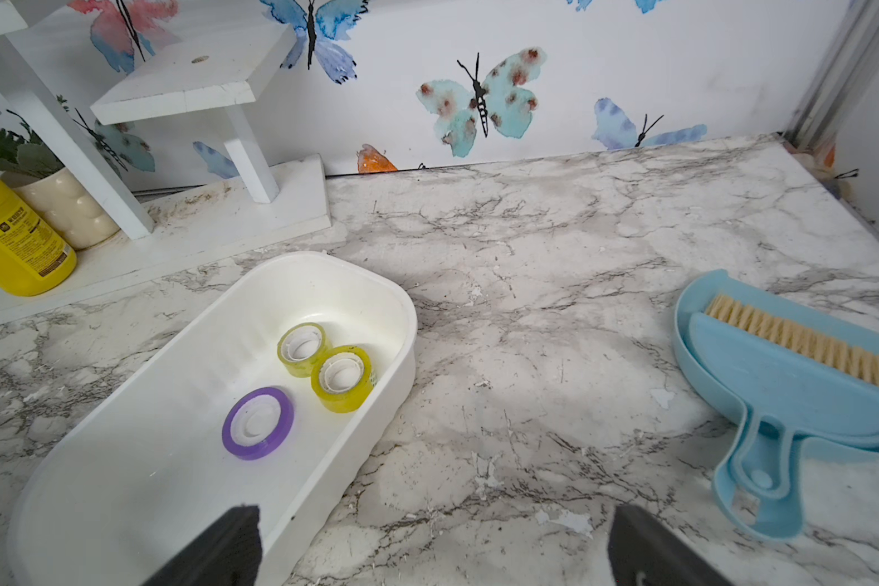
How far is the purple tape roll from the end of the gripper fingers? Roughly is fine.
Approximately 24 centimetres.

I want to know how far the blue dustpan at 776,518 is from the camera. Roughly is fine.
It's roughly 18 centimetres from the lens.

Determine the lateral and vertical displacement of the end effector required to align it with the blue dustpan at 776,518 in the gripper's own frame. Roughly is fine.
The gripper should go 17 centimetres right and 8 centimetres down.

